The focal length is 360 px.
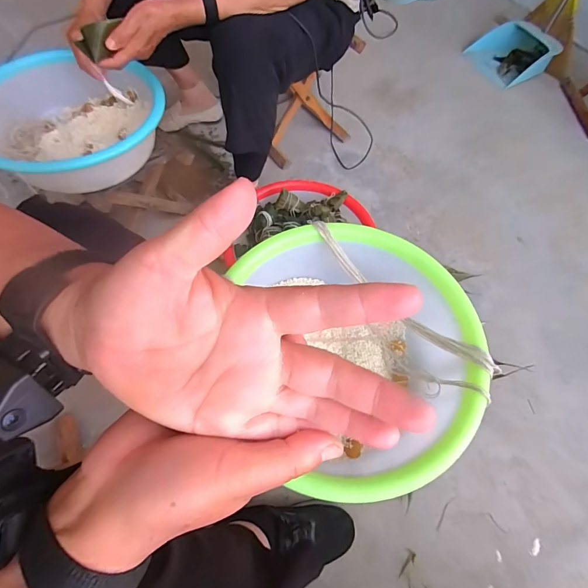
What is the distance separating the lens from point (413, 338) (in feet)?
1.85

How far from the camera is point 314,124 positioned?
3.863ft

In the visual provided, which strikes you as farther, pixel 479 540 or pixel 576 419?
pixel 576 419

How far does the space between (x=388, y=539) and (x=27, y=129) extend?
108.7 cm

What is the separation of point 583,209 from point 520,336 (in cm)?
48.6

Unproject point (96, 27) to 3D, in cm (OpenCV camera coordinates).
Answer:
(-30.3, -40.9, 54.2)

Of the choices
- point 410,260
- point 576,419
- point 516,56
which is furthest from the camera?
point 516,56

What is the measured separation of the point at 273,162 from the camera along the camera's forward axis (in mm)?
1071

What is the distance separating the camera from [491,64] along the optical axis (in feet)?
4.33

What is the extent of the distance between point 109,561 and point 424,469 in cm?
33.5

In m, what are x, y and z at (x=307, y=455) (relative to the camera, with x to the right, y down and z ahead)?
(0.007, 0.081, 0.182)

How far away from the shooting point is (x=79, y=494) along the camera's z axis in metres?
0.18

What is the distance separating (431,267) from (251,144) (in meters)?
0.46

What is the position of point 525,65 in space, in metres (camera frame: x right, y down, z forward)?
(0.838, -0.828, 1.279)

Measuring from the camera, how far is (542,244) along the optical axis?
0.97 metres

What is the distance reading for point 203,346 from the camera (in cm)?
17.5

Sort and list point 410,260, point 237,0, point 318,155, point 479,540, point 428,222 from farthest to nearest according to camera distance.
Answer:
point 318,155 > point 428,222 > point 479,540 > point 237,0 > point 410,260

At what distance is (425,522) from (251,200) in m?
0.74

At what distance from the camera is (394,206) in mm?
1031

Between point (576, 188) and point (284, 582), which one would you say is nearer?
point (284, 582)

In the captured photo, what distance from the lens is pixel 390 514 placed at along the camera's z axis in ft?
2.22

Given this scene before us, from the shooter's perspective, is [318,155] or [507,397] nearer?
[507,397]

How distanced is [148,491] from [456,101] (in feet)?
4.81
